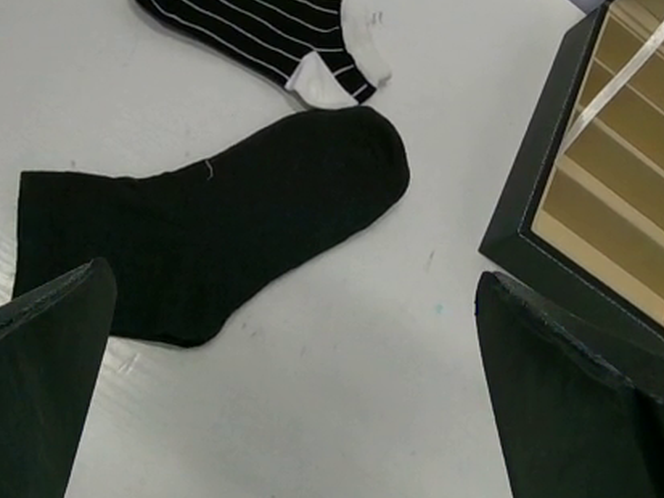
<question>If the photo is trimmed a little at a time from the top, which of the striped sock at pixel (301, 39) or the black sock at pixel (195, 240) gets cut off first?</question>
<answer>the striped sock</answer>
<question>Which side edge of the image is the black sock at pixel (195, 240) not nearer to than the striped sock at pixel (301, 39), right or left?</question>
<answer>right</answer>
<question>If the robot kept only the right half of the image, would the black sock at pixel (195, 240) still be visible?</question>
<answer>no</answer>
